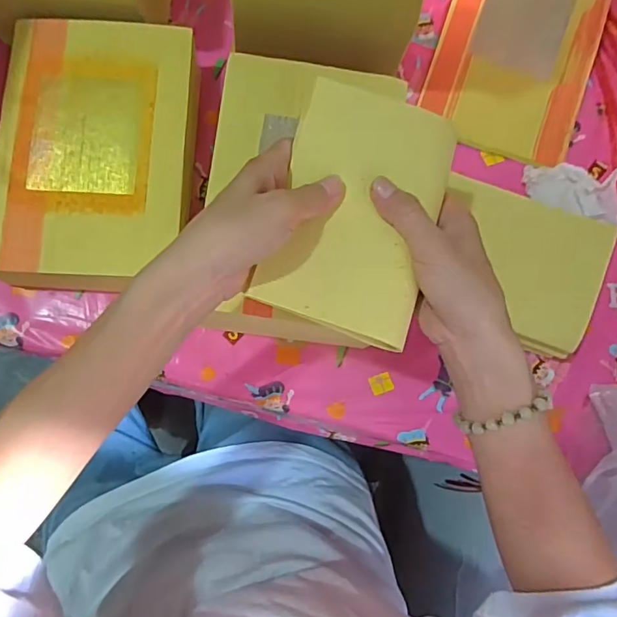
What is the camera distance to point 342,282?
315mm

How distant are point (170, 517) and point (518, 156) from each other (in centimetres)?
52.7

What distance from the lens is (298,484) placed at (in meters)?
0.55

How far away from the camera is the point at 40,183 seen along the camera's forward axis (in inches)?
15.82

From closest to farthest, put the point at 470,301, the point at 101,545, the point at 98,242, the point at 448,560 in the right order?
the point at 470,301
the point at 98,242
the point at 101,545
the point at 448,560

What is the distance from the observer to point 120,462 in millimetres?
601

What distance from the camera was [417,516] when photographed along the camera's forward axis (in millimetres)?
871

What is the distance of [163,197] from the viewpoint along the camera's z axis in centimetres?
41.3

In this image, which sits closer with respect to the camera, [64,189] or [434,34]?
[64,189]

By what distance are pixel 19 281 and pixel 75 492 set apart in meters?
0.29

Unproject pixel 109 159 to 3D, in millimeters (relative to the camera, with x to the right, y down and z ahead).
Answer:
(-173, -128, 416)

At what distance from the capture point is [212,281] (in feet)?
0.91

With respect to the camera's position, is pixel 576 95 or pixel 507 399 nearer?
pixel 507 399

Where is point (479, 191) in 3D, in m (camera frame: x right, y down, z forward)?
(0.161, -0.111, 0.481)

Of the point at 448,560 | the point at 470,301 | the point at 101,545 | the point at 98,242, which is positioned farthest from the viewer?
the point at 448,560

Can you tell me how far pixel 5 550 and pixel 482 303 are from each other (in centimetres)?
31.8

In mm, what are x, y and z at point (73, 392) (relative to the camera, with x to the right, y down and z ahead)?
(-131, 47, 266)

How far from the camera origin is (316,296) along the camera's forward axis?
1.023 feet

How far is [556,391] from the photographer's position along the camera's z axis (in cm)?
47.7

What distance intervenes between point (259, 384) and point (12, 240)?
242 mm

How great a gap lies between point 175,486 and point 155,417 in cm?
63.2

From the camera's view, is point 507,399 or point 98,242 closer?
point 507,399

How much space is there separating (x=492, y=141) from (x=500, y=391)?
1.002 ft
